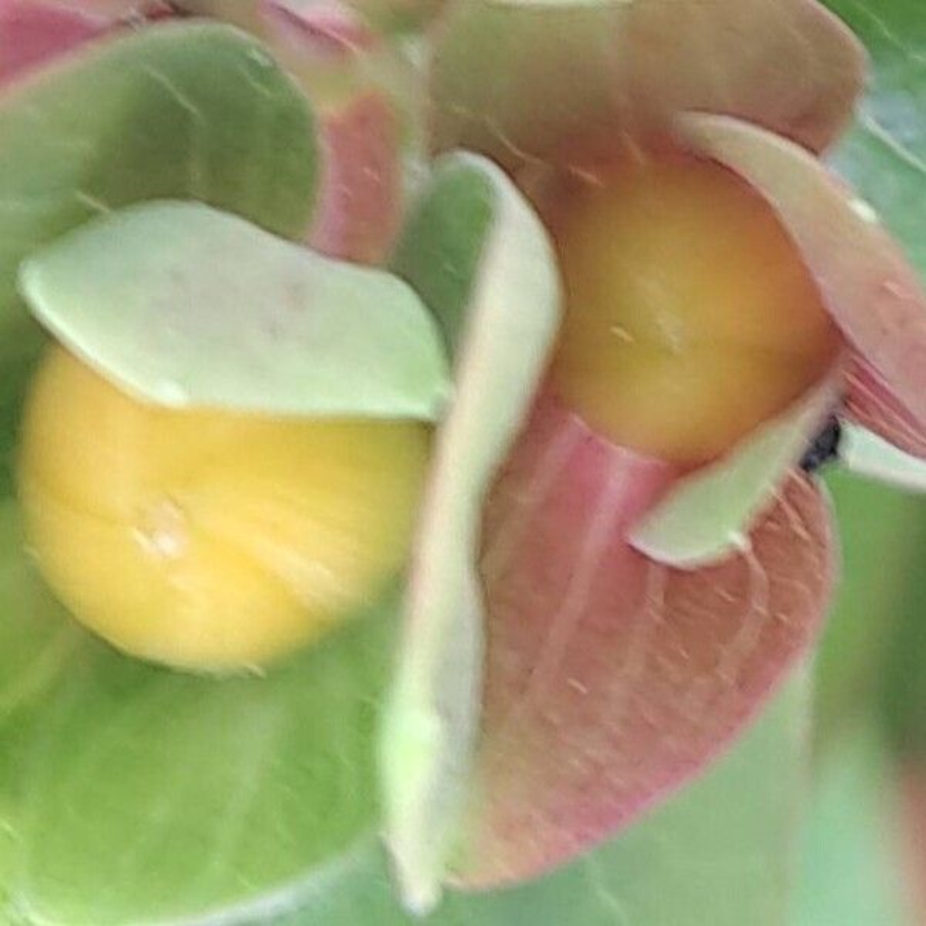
lens-to-yellow fruit at (210, 517) distance:
2.2 in
lens-to-green leaf at (474, 439) distance:
2.0 in
lens-to-point (883, 74) distance:
2.6 in
lens-to-pink leaf at (619, 645) distance:
2.3 in
lens-to-point (145, 594) distance:
2.2 in
lens-to-orange-tinged bud at (682, 309) distance:
2.3 in
spatial distance the pink leaf at (619, 645) to the yellow fruit at (210, 517):
0.3 in
measured depth of point (652, 179):
2.3 in
